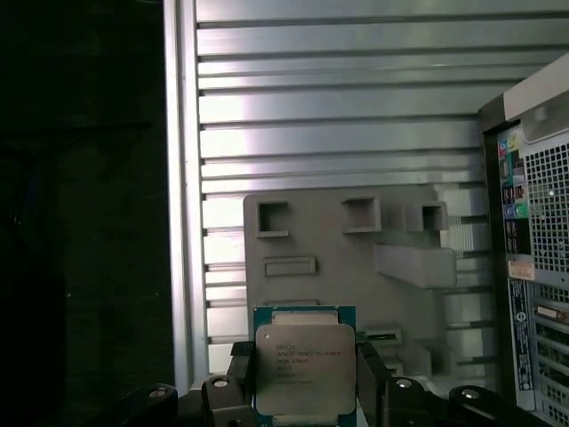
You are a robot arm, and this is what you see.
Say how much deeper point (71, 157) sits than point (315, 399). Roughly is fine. 1.1 m
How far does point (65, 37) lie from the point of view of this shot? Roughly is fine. 1.2 m
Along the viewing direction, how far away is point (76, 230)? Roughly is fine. 1.2 m
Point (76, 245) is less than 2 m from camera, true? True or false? true
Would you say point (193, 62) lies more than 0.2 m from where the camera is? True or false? true
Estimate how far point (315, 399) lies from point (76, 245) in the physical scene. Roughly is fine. 1.3 m
